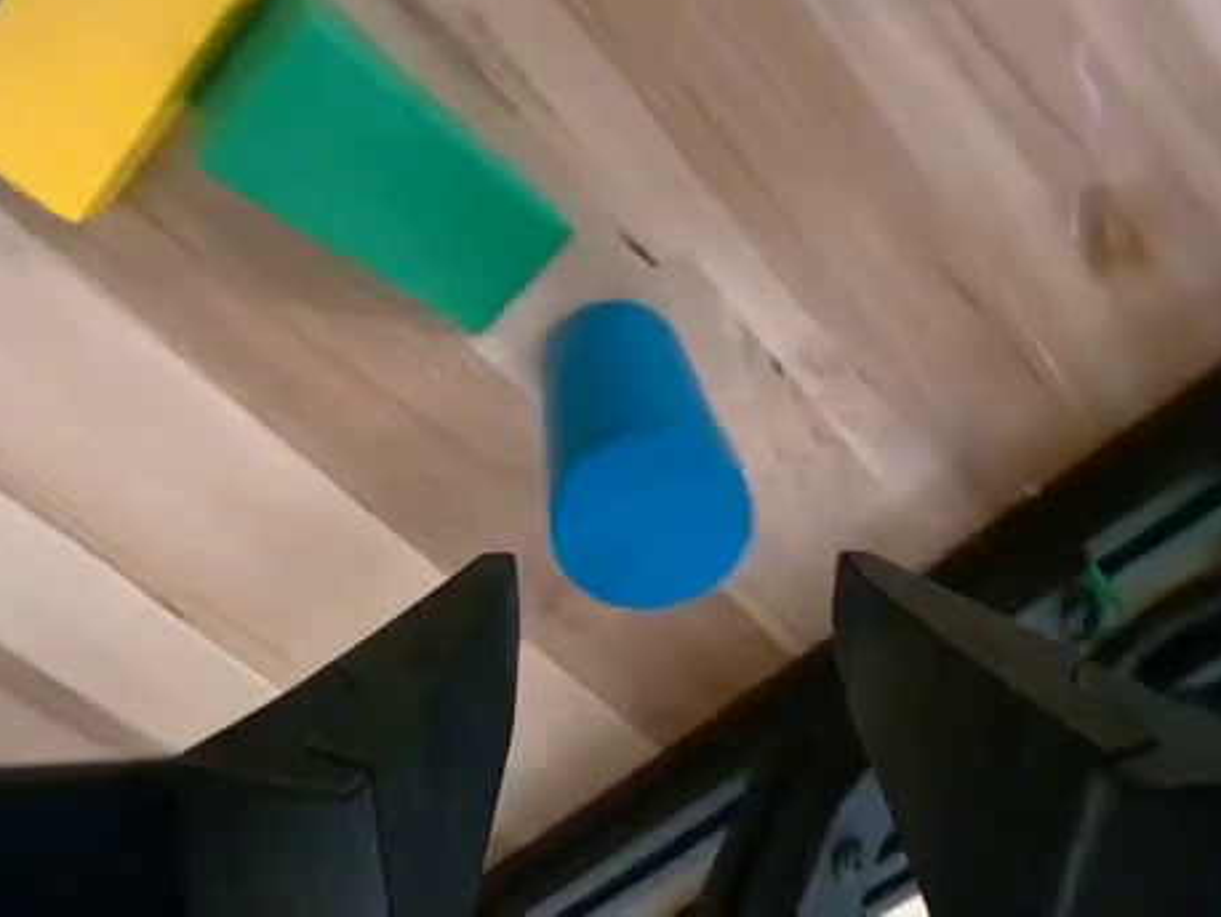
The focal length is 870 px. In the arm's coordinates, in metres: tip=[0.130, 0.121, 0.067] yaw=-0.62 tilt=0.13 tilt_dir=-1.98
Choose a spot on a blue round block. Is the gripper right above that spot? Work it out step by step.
Blue round block: pixel (643, 465)
Spot straight below the gripper: (670, 498)
Error right in the picture ≈ -0.005 m
Error up in the picture ≈ 0.005 m
Picture right, in the arm's axes = (cos(yaw), sin(yaw)) = (cos(-0.62), sin(-0.62)) = (0.814, -0.581)
Picture up, in the arm's axes = (-sin(yaw), cos(yaw)) = (0.581, 0.814)
Move = error right × picture right + error up × picture up = -0.005 × (0.814, -0.581) + 0.005 × (0.581, 0.814) = (-0.001, 0.007) m
Target = tip + move = (0.130, 0.121) + (-0.001, 0.007) = (0.129, 0.128) m
Distance to move = √((-0.001)² + 0.007²) = 0.007 m
Lined up (within 0.02 m)? 0.007 < 0.02, so yes
